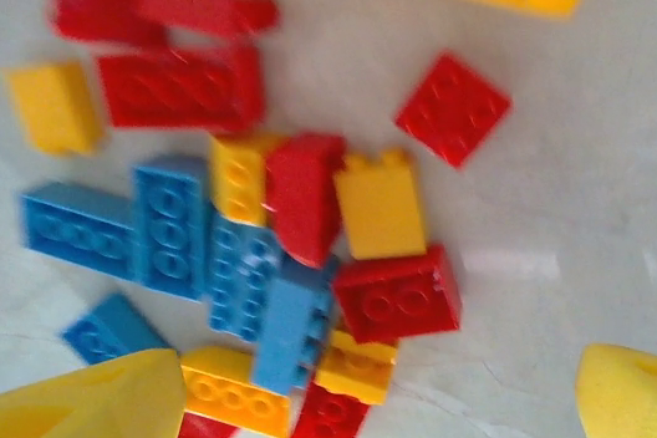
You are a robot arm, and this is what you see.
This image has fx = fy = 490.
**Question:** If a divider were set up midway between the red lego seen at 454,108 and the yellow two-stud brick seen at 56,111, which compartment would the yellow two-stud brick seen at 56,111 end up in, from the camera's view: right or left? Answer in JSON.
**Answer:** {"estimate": "left"}

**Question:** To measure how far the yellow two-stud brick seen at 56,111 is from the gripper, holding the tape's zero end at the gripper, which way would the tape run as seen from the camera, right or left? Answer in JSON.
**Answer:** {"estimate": "left"}

